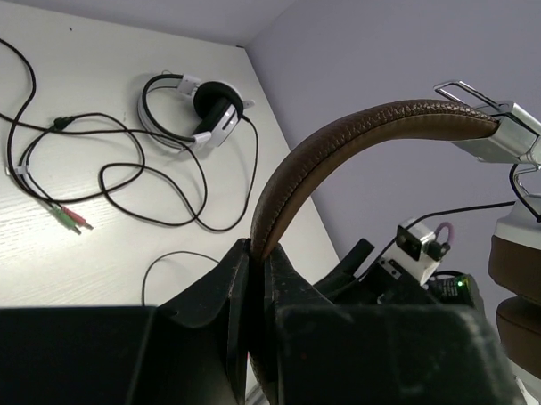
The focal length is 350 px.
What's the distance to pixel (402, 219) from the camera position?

Approximately 33 in.

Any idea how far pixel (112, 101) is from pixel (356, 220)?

Approximately 24 in.

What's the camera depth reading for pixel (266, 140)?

Approximately 34 in.

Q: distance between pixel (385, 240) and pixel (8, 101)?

Approximately 31 in.

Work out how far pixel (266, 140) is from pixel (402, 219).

Approximately 15 in.

